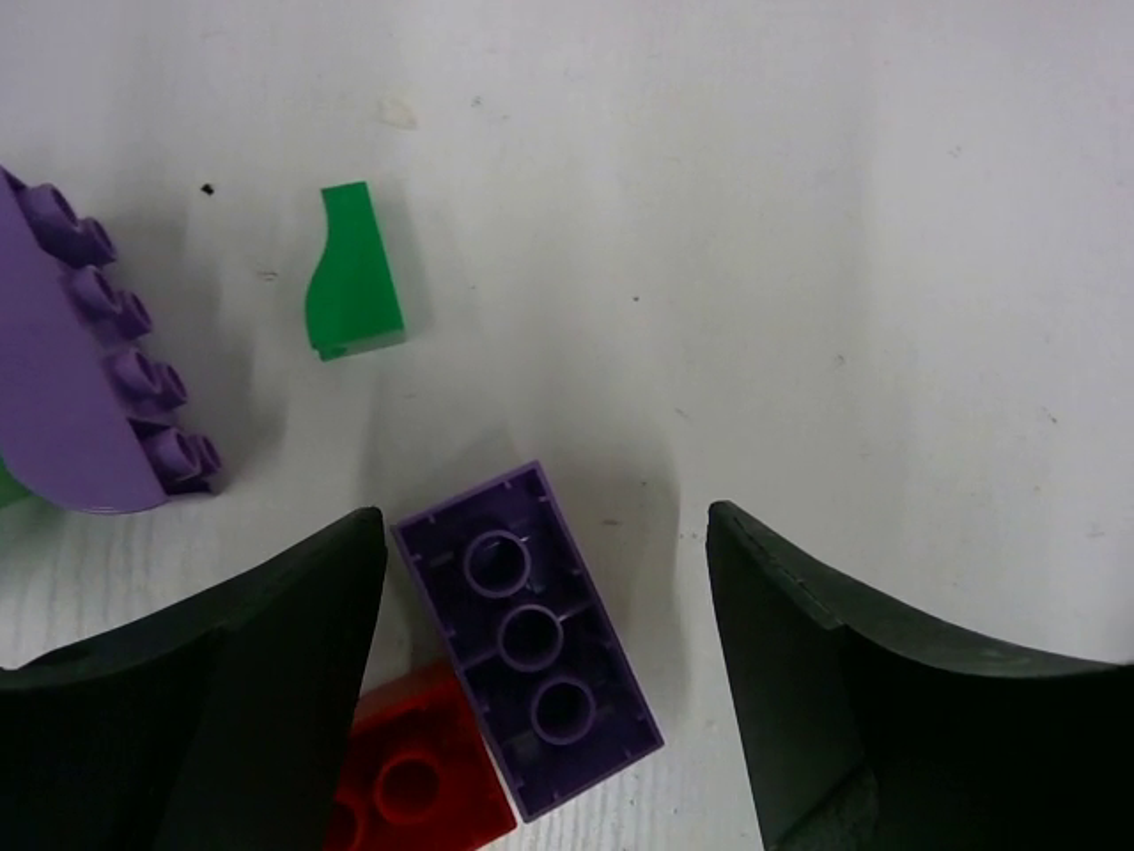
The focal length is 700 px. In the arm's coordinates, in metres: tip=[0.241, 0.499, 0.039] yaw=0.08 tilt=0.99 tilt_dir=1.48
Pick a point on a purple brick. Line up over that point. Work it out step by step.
Purple brick: at (527, 639)
Spot straight below the gripper: (546, 521)
Offset right in the image ≈ -0.005 m
Offset up in the image ≈ -0.023 m
Image right, in the arm's axes = (cos(yaw), sin(yaw)) = (cos(0.08), sin(0.08)) = (0.997, 0.080)
Image up, in the arm's axes = (-sin(yaw), cos(yaw)) = (-0.080, 0.997)
Move = offset right × image right + offset up × image up = -0.005 × (0.997, 0.080) + (-0.023) × (-0.080, 0.997) = (-0.003, -0.023) m
New position = tip + move = (0.241, 0.499) + (-0.003, -0.023) = (0.238, 0.476) m
Length of the move = √((-0.003)² + (-0.023)²) = 0.023 m
Lined up already (within 0.02 m)? 0.023 ≥ 0.02, so no
